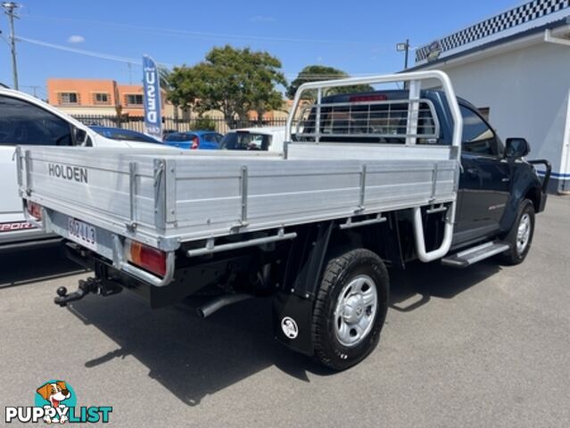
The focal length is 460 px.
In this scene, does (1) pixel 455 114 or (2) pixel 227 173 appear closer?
(2) pixel 227 173

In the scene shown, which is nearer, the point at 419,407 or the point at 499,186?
the point at 419,407

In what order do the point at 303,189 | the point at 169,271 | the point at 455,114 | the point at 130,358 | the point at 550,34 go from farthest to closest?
1. the point at 550,34
2. the point at 455,114
3. the point at 130,358
4. the point at 303,189
5. the point at 169,271

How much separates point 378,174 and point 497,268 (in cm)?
368

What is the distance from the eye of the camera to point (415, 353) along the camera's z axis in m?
3.62

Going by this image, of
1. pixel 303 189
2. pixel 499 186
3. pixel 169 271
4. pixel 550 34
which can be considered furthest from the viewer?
pixel 550 34

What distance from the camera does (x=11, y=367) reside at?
10.7 ft

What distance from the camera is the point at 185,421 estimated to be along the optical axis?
272cm

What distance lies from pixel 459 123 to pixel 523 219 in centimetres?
271

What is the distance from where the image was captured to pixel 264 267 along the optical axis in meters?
3.11

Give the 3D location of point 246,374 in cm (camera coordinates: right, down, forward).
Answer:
(-27, 115, 327)

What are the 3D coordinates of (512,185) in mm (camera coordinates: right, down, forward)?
(2766, -342, 5590)

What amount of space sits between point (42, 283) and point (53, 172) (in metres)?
2.33

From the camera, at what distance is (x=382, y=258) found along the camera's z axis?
3709 millimetres

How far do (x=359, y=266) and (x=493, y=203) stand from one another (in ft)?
9.06

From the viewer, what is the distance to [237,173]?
7.74 ft

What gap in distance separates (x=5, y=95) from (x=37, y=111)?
332 millimetres

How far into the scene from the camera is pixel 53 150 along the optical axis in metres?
3.23

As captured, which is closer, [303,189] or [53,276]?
[303,189]

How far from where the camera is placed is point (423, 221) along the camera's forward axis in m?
4.08

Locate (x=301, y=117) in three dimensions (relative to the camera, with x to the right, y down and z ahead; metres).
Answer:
(0.19, -1.15, 5.48)

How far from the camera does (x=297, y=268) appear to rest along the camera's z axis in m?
3.03

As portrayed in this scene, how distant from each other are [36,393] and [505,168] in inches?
201
